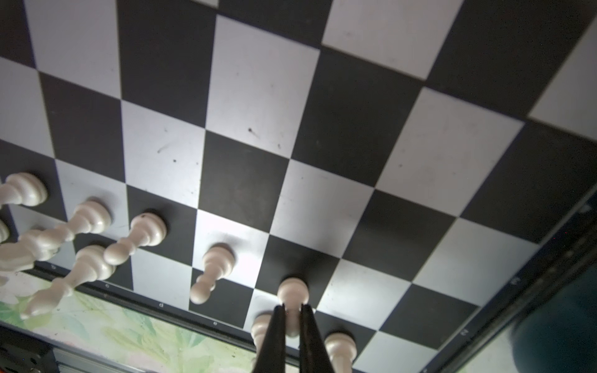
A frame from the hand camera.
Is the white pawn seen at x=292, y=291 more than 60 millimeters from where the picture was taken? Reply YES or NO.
YES

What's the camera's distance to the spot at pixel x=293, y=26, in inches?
The camera is 3 inches from the spot at pixel x=293, y=26.

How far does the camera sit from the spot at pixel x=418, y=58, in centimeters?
About 7 centimeters from the camera.

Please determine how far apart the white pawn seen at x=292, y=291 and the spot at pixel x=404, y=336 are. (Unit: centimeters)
They're about 7 centimeters apart.

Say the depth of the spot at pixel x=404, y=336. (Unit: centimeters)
Approximately 11 centimeters.

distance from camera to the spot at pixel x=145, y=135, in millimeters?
Roughly 88 millimeters.

